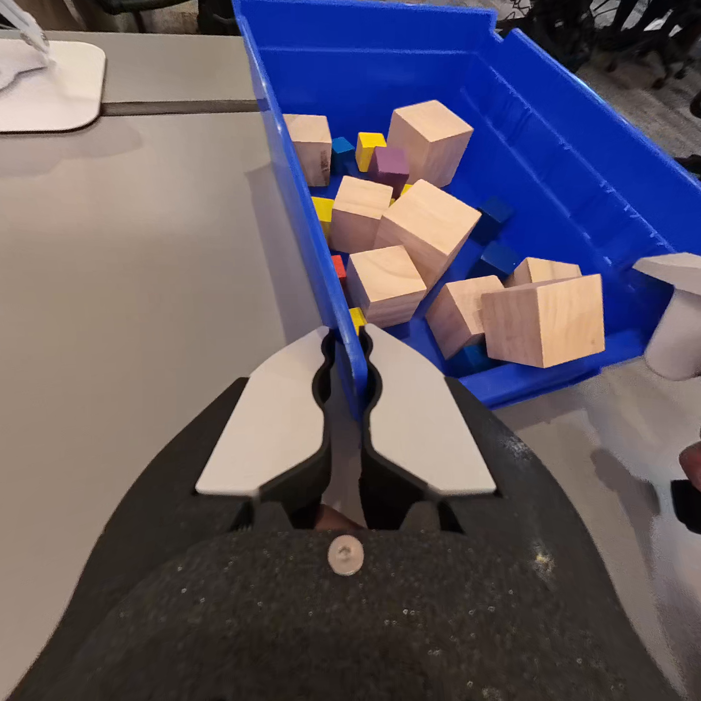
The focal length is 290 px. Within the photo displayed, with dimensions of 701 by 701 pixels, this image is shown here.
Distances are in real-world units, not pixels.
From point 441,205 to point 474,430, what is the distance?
17.4cm

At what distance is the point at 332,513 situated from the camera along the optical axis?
0.157m

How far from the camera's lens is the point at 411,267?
18.6 centimetres

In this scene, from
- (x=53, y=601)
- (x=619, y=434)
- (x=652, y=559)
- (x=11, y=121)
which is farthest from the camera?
(x=11, y=121)

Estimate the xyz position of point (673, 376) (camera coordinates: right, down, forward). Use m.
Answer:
(0.172, 0.014, 0.157)

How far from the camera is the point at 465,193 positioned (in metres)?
0.291

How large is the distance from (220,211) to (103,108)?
7.27 inches

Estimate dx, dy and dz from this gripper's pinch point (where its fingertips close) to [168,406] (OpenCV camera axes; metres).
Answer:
(-0.106, 0.043, 0.030)

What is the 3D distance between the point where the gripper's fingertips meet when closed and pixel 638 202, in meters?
0.196

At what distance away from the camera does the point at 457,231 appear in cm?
19.1

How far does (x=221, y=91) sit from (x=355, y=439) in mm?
401

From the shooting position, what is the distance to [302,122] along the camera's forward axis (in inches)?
9.63

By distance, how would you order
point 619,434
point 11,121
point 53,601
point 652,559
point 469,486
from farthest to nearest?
point 11,121 > point 619,434 > point 652,559 > point 53,601 > point 469,486

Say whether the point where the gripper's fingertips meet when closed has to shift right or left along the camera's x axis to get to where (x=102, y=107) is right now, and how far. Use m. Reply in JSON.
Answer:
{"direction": "left", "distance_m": 0.244}

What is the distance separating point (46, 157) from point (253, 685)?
387 mm

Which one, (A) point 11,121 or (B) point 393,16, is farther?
(A) point 11,121

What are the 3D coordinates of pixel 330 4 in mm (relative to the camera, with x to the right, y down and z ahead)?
(-14, -246, 209)

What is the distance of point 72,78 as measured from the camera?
298mm

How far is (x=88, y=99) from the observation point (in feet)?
0.937

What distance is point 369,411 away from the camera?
83 millimetres

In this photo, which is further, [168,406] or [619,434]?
[619,434]

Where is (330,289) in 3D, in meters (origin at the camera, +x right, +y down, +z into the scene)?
(-0.008, -0.024, 0.115)

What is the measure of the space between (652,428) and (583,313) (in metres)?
0.135

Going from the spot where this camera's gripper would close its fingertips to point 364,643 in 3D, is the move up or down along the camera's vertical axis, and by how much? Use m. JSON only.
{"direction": "down", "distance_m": 0.050}

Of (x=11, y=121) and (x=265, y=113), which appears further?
(x=11, y=121)

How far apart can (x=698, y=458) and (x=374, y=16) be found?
0.351 m

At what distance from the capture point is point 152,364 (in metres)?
0.184
